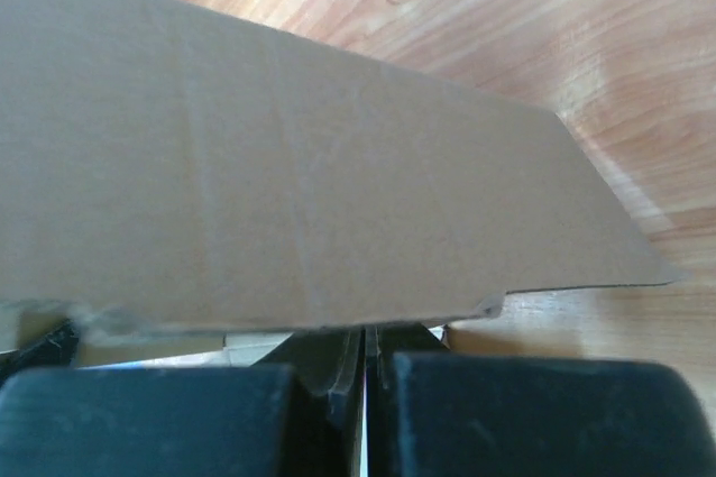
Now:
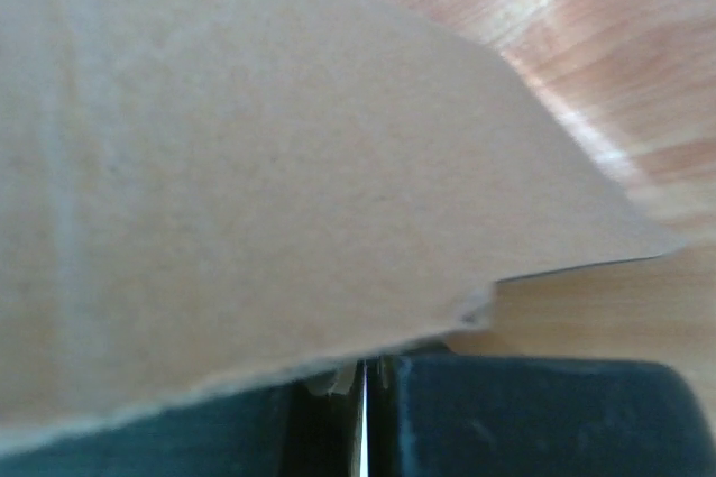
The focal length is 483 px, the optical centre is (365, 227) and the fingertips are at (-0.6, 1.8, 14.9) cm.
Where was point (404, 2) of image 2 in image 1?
[488, 75]
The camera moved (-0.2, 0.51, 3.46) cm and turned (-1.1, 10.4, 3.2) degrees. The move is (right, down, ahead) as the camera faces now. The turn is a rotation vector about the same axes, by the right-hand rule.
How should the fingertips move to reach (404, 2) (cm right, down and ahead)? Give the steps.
Same point in image 1: (488, 75)
Lens distortion: small
Corrected for the turn = (488, 75) rotated by (1.1, -10.4, -3.2) degrees = (390, 65)
Disparity in y = 65 − 2 = 63 px
Pixels from centre = 65 − 227 = -162 px
Depth = (focal length × move down − pixels from centre × move ahead) / disparity = (483 × 0.51 − (-162) × 3.46) / 63 = (246.33 − (-560.52)) / 63 = 806.85 / 63 = 12.8 cm
Right of the camera = (x − centre x) × depth / focal length = (404 − 365) × 12.8 / 483 = 1.0 cm
Down from the camera = (y − centre y) × depth / focal length = (2 − 227) × 12.8 / 483 = -6.0 cm
Offset = (right, down, depth) − fingertips = (1.0, -6.0, 12.8) − (-0.6, 1.8, 14.9) = (1.6, -7.8, -2.1) cm
Would closing now pinch that exact spot? no
